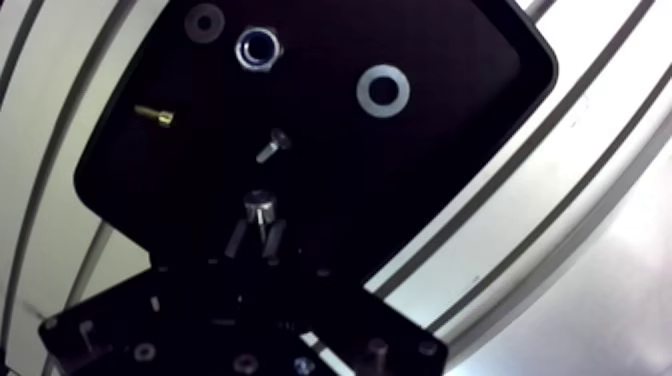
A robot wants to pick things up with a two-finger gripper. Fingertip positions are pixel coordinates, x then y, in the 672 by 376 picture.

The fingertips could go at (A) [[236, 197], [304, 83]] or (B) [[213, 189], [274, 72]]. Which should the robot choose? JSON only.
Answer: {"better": "A", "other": "misses"}

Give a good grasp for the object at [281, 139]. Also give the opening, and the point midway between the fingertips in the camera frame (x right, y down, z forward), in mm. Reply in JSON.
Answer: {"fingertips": [[254, 130], [296, 157]], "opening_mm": 23, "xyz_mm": [-25, -24, 170]}

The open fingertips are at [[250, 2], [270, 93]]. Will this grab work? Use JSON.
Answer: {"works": true}

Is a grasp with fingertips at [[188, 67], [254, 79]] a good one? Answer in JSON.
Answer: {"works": false, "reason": "finger_hits_object"}

